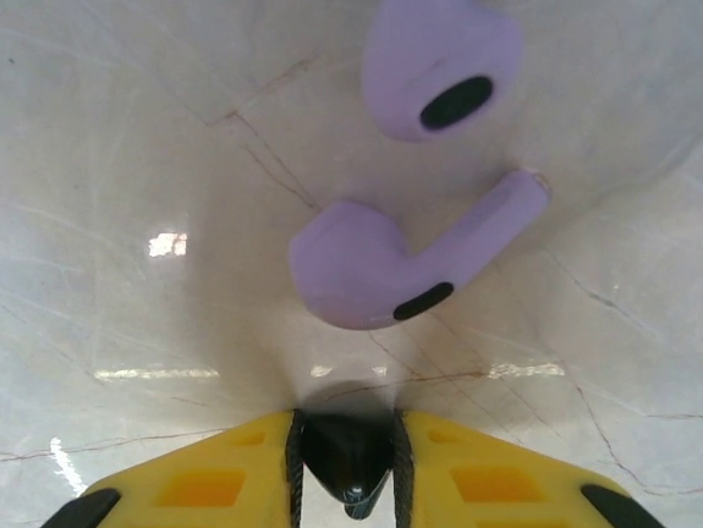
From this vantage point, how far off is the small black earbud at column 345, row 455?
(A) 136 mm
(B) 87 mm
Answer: (B)
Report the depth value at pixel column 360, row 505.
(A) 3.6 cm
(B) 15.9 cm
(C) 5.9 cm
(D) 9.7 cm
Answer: (D)
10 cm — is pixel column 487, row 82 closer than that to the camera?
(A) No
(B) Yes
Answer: (B)
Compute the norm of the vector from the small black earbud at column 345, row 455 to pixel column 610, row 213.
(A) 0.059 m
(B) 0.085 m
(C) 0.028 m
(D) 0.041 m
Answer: (A)
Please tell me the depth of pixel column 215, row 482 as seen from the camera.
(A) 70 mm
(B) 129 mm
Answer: (A)
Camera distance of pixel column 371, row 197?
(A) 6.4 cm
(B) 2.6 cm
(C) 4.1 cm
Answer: (A)
